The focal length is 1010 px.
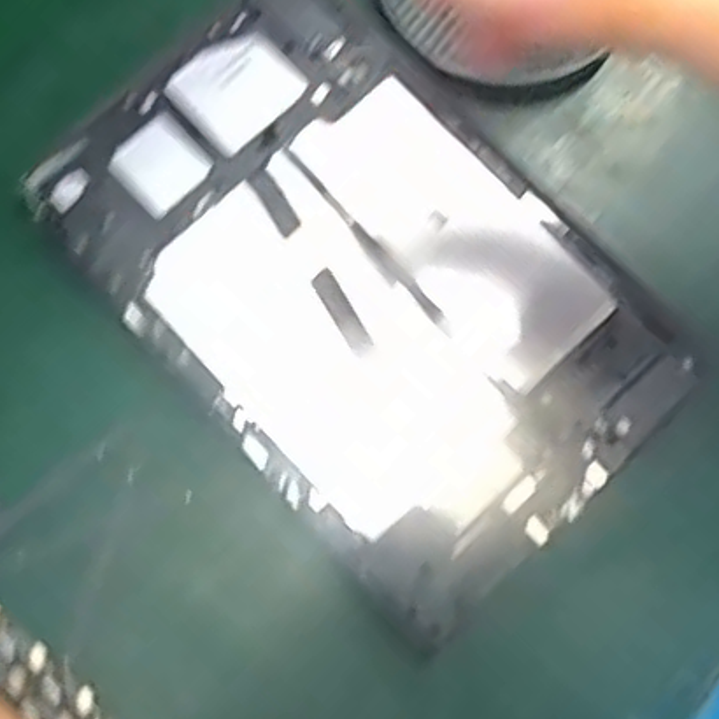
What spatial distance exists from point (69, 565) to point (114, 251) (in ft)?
0.415

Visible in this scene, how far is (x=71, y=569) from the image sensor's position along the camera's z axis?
1.322 feet

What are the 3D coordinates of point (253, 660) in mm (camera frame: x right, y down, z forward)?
(-42, 118, 401)

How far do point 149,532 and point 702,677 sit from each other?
0.226 metres

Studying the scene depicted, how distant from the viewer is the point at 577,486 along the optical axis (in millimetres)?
385

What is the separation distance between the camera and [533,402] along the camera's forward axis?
15.41 inches

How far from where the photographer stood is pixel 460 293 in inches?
15.90

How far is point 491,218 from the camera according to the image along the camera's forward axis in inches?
15.98

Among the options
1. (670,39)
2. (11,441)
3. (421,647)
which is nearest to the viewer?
(670,39)

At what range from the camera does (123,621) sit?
1.316 feet

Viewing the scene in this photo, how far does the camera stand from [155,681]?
39.8 centimetres

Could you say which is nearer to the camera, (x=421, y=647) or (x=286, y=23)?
(x=421, y=647)

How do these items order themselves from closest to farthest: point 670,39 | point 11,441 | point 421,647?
1. point 670,39
2. point 421,647
3. point 11,441

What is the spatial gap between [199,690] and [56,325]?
0.543 feet

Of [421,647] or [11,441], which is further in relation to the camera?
[11,441]

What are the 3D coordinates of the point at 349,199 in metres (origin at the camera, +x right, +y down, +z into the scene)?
(-0.004, -0.065, 0.405)

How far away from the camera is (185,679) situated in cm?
39.9

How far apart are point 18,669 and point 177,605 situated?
0.214ft

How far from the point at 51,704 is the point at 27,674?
0.015 metres

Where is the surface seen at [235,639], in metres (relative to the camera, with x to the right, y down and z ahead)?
(-0.049, 0.111, 0.402)

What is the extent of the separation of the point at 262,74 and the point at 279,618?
0.220m

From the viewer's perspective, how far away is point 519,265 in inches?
15.82
